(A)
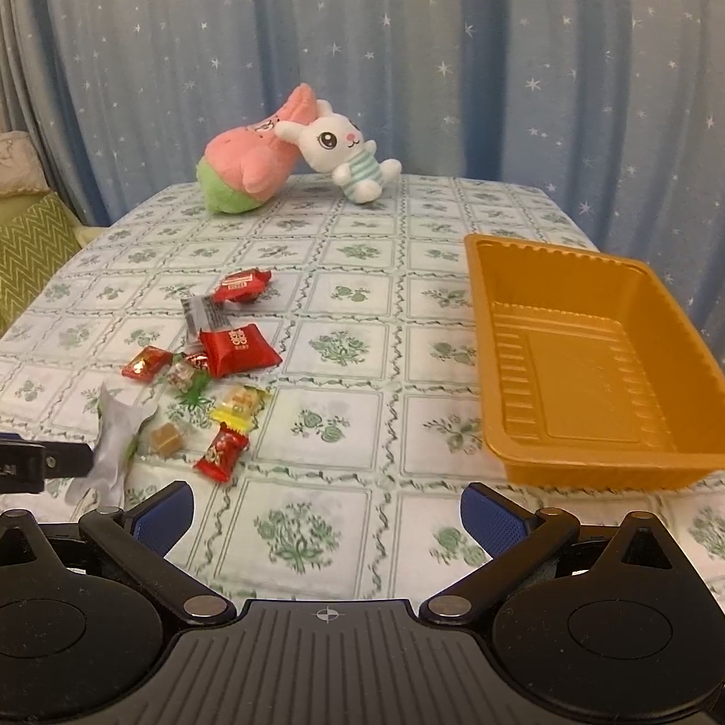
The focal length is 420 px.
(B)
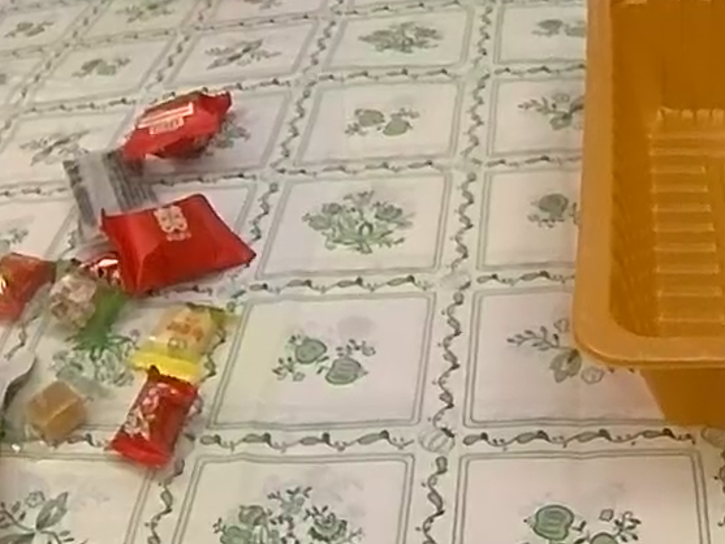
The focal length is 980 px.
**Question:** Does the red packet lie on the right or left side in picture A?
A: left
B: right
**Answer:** A

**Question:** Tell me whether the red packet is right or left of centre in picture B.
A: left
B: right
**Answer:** A

